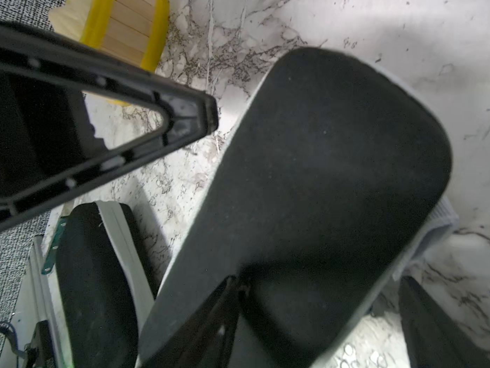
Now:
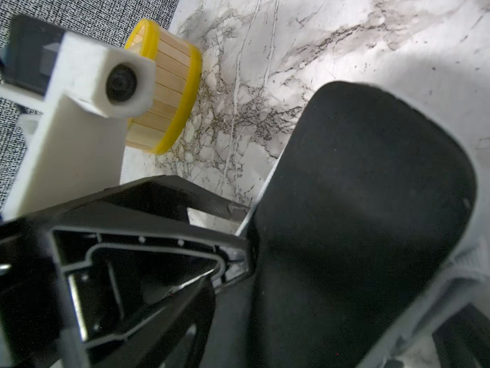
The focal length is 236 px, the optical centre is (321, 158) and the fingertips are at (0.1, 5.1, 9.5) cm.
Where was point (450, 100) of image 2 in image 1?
[420, 32]
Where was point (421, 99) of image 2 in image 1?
[395, 31]
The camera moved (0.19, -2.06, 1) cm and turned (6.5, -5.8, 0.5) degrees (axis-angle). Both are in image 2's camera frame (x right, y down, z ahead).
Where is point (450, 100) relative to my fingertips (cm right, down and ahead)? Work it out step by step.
Match in image 1: (420, 32)
Lens distortion: small, but non-square pixels can throw off triangulation
Depth by eye ≈ 10.5 cm
Right of the camera ≈ 5.7 cm
Down from the camera ≈ -2.4 cm
Offset = (right, down, depth) - fingertips = (5.7, -2.4, 10.5) - (0.1, 5.1, 9.5) = (5.6, -7.5, 1.0) cm
Between the fingers? no
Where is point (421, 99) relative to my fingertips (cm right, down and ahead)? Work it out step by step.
Match in image 1: (395, 31)
Lens distortion: small, but non-square pixels can throw off triangulation
Depth by eye ≈ 11.3 cm
Right of the camera ≈ 4.8 cm
Down from the camera ≈ -2.6 cm
Offset = (right, down, depth) - fingertips = (4.8, -2.6, 11.3) - (0.1, 5.1, 9.5) = (4.7, -7.7, 1.8) cm
Between the fingers? no
